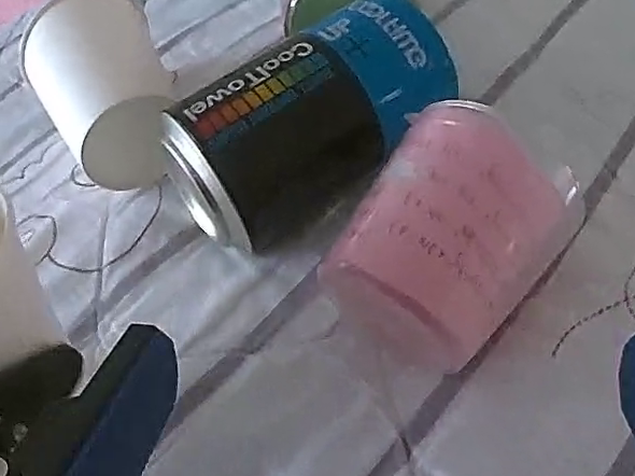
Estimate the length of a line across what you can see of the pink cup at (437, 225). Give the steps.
Real size ~ 5.8 cm
Edge pixels: (376, 183), (529, 289)
Size in pixels = sqrt((529 - 376)**2 + (289 - 183)**2) = 186 px
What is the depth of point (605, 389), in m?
0.20
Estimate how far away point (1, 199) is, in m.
0.17
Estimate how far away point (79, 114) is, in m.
0.26
